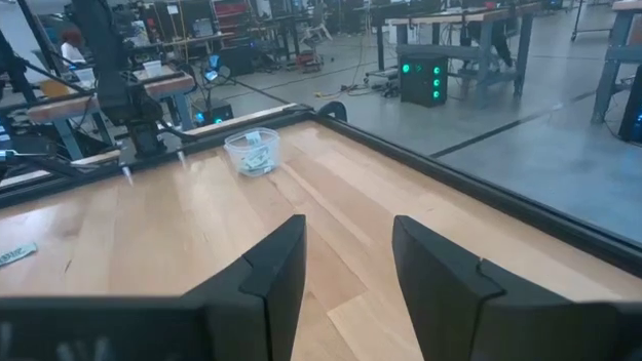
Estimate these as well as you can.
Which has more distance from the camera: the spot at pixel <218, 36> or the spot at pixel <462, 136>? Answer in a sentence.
Comparing the spot at pixel <462, 136> with the spot at pixel <218, 36>, the object at greater depth is the spot at pixel <218, 36>.
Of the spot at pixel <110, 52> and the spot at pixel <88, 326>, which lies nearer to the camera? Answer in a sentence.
Out of the spot at pixel <110, 52> and the spot at pixel <88, 326>, closest to the camera is the spot at pixel <88, 326>.
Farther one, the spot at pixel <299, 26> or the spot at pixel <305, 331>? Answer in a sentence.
Of the pair the spot at pixel <299, 26> and the spot at pixel <305, 331>, the one farther out is the spot at pixel <299, 26>.
